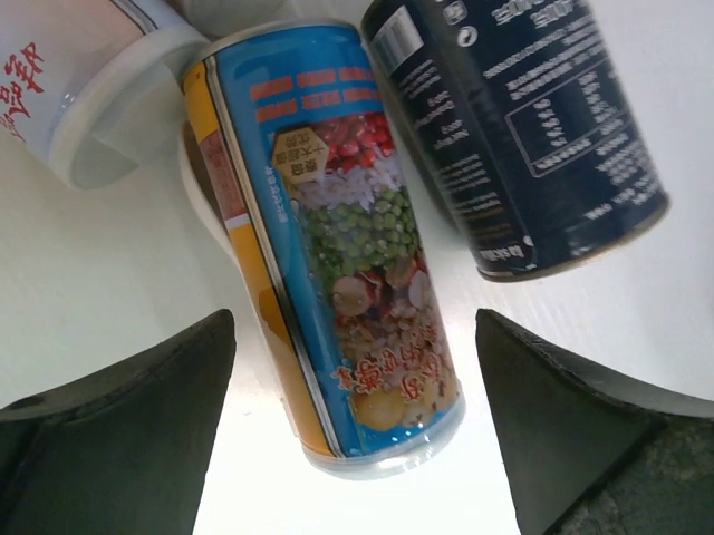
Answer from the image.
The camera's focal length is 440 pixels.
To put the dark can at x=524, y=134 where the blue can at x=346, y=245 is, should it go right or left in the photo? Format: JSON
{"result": "left"}
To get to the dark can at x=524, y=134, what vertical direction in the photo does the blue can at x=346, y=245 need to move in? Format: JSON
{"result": "up"}
